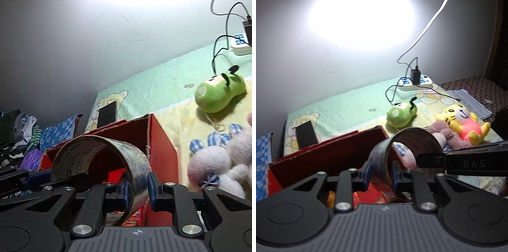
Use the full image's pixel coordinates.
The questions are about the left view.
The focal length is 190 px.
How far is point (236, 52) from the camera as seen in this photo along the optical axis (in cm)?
45.2

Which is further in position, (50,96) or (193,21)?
(50,96)

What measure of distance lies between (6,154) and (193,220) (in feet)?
2.636

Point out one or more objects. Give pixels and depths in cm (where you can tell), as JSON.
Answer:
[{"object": "red box", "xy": [163, 147], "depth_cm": 29.8}, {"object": "white bunny plush", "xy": [238, 167], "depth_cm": 23.0}, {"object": "tape roll", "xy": [100, 147]}]

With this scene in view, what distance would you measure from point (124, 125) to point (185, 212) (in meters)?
0.256

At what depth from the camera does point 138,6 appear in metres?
0.484

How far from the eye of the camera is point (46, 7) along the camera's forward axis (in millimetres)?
494

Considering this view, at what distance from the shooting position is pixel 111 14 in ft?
1.663

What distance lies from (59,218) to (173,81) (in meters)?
0.514

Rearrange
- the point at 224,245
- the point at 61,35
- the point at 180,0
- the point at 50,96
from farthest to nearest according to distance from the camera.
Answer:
the point at 50,96
the point at 61,35
the point at 180,0
the point at 224,245

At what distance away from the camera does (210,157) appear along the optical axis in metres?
0.253

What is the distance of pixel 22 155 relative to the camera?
687mm

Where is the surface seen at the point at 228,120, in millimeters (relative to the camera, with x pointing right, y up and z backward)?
(204, 12, -336)

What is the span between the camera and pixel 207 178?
0.249m

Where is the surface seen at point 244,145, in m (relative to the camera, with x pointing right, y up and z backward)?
(0.172, -0.028, -0.232)

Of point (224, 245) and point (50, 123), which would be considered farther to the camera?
point (50, 123)

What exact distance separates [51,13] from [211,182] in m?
0.648

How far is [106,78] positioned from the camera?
0.677 meters
